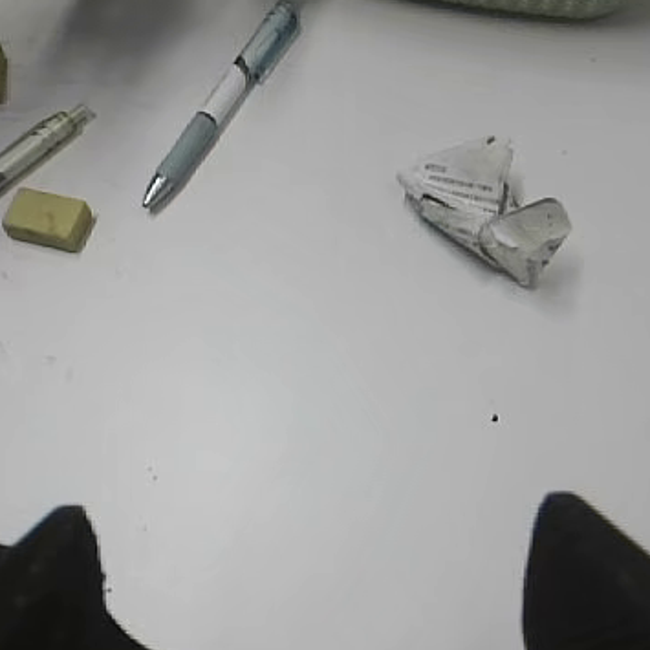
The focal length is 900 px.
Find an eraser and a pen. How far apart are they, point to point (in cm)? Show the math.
Eraser: pixel (46, 220), depth ≈ 39.1 cm
Pen: pixel (277, 30), depth ≈ 44.0 cm
Offset in the image plane ≈ 14.1 cm
Depth offset = 44.0 - 39.1 = 4.9 cm
Straight-line distance = √(offset in the image plane² + depth offset²) = √(14.1² + 4.9²) = 14.9 cm
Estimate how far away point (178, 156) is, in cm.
40.6
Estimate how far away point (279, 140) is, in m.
0.420
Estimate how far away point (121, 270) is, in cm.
39.2
